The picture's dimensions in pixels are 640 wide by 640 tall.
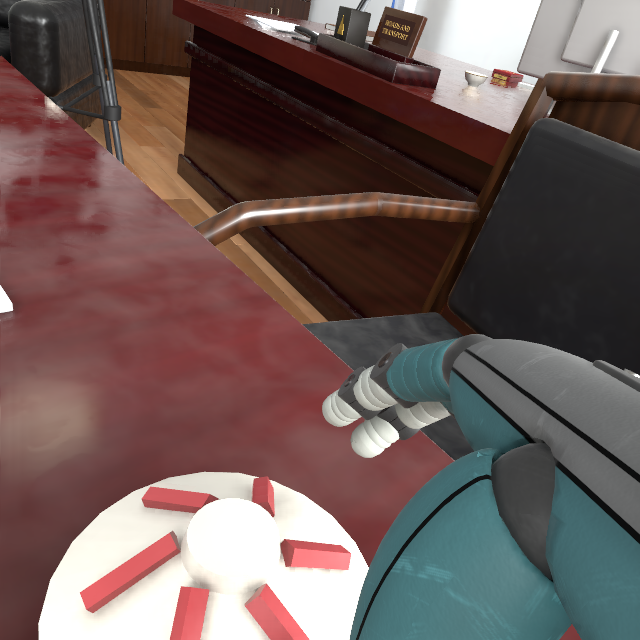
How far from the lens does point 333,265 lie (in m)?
1.829

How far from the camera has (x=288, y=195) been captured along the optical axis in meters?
1.997

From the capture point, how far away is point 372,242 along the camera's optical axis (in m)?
1.653

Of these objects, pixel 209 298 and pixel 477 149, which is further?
pixel 477 149

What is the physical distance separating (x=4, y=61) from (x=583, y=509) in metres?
0.938

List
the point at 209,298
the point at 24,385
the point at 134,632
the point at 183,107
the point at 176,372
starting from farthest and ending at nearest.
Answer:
the point at 183,107, the point at 209,298, the point at 176,372, the point at 24,385, the point at 134,632

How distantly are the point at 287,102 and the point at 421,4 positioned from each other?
9.302ft

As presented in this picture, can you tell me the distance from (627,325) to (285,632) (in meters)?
0.728

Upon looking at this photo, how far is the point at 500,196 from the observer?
908 mm

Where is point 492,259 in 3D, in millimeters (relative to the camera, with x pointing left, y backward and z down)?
(-279, -915, -98)

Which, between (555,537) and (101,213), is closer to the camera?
(555,537)

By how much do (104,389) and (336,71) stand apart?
1482 millimetres

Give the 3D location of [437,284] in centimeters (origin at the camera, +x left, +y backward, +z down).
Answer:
(-21.7, -104.3, -6.5)

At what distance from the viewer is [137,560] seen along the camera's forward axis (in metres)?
0.132

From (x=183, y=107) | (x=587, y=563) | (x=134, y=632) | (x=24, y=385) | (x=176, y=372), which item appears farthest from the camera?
(x=183, y=107)

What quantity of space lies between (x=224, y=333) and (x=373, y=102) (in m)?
1.271

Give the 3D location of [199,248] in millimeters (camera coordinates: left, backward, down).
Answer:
(88, -415, -52)

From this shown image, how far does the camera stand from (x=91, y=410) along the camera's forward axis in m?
0.255

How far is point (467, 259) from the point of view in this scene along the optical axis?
3.161 ft

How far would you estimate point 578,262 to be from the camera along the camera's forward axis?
2.586ft

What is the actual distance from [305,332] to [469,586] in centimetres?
27.9

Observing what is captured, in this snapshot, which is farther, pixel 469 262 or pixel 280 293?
pixel 280 293

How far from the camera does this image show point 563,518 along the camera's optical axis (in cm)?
6.6
